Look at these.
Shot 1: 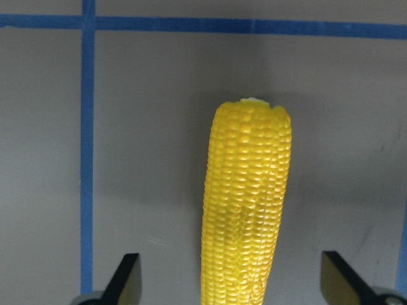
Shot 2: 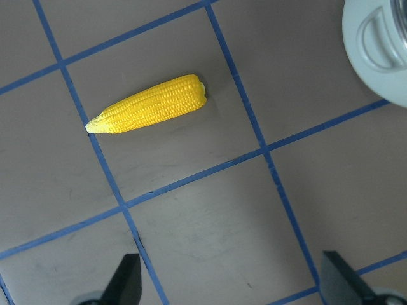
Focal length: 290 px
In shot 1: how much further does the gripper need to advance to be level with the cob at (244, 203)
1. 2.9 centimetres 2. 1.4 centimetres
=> 2
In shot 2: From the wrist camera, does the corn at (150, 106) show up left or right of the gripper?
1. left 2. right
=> 1
